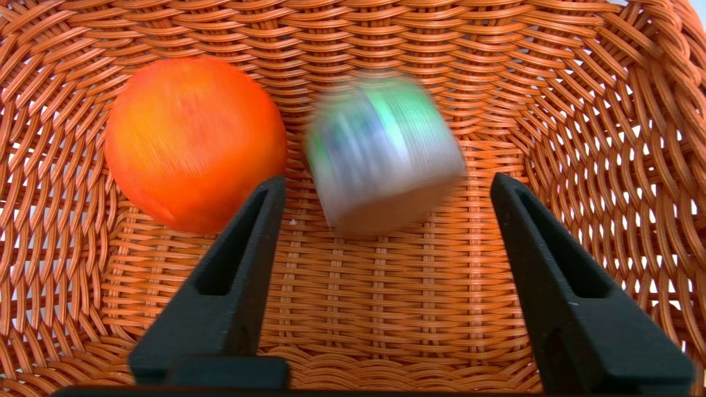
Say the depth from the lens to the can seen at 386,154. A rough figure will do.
About 15 cm.

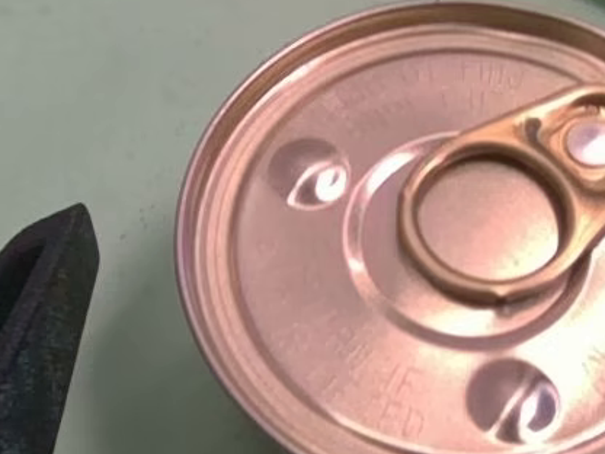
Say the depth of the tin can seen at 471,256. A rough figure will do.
About 11 cm.

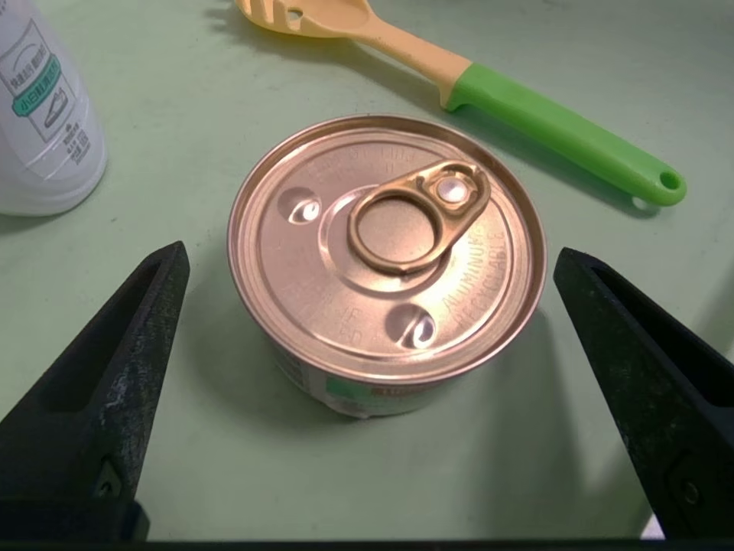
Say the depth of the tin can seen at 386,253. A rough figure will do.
About 10 cm.

